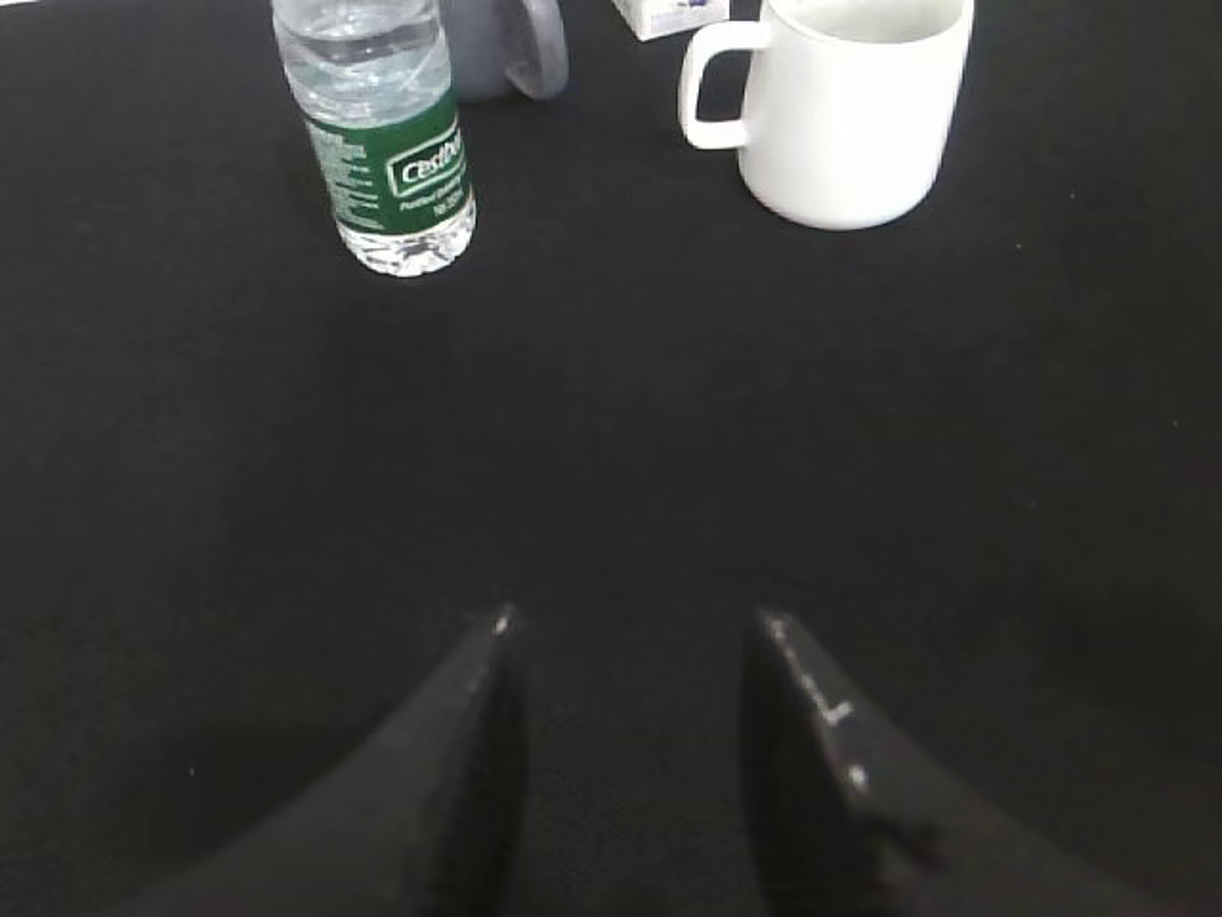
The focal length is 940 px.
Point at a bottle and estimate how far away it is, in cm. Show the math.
Location: (367, 62)
Edge pixels: (314, 145), (455, 111)
Span in pixels = √((455 - 314)² + (145 - 111)²) = 145 px
Physical span ≈ 5.4 cm
Depth = focal length × physical span / span in pixels = 940 × 5.4 / 145 = 35.0 cm
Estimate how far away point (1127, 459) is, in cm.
33.6
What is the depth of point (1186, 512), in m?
0.32
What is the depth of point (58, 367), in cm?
37.0
